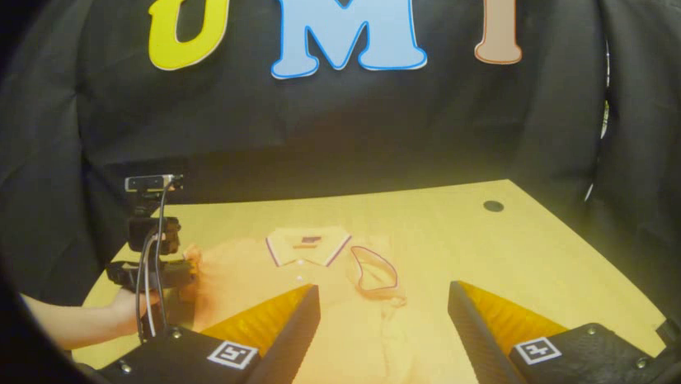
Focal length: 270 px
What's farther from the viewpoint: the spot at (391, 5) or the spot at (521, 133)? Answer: It's the spot at (521, 133).
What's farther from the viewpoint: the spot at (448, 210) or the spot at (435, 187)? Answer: It's the spot at (435, 187).
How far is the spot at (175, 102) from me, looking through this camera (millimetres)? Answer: Its depth is about 558 mm.
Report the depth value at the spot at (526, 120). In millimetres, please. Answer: Looks like 568 mm.
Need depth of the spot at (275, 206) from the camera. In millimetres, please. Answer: Roughly 670 mm from the viewpoint.
